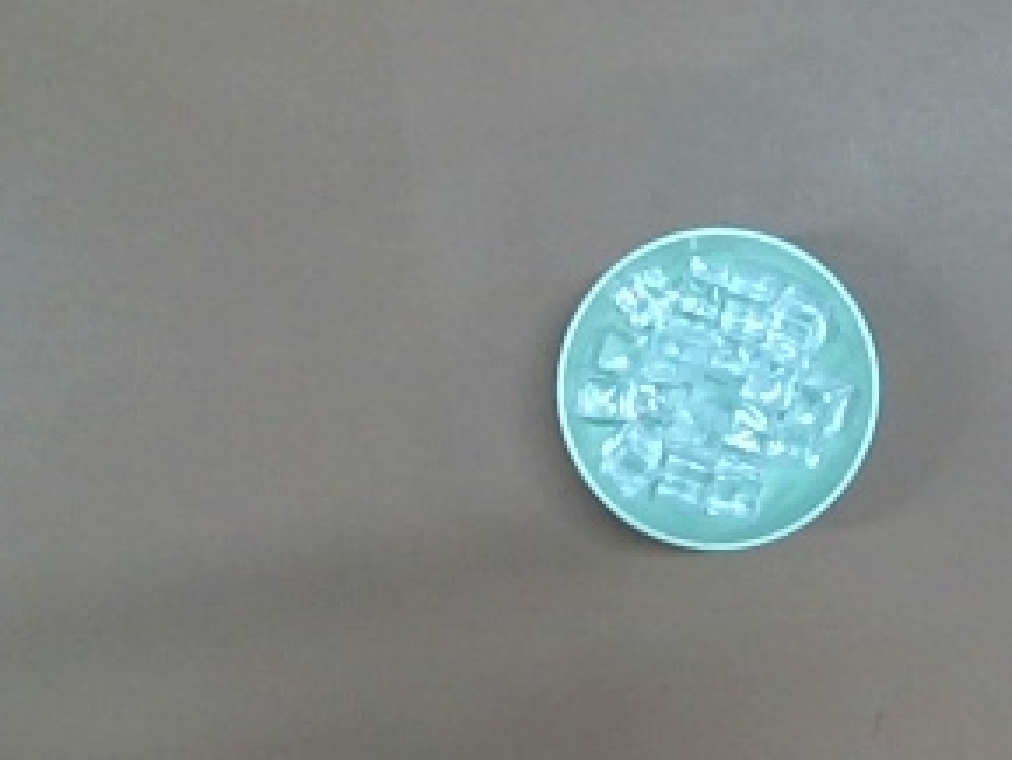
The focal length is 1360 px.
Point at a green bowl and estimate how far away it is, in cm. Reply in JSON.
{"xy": [719, 358], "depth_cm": 58.4}
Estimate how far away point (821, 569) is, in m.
0.630
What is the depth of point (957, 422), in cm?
61.7
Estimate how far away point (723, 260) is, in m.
0.578
